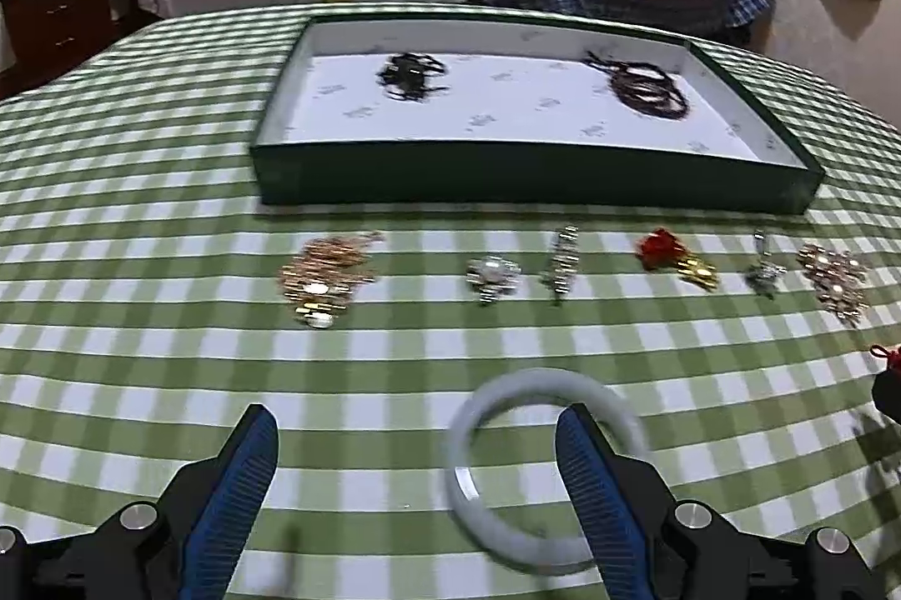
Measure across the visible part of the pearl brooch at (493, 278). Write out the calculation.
Real size ≈ 2.3 cm
Endpoints: (468, 284), (520, 273)
Size in the image = √((520 - 468)² + (284 - 273)²) = 53 px
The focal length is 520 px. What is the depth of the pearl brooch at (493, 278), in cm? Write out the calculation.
Distance = focal length · real size / size in the image = 520 · 2.3 / 53 = 22.6 cm
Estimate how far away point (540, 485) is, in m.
0.153
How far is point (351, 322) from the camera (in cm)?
19.9
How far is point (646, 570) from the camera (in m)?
0.066
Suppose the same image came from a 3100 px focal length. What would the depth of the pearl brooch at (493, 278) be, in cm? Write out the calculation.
Distance = focal length · real size / size in the image = 3100 · 2.3 / 53 = 134.5 cm
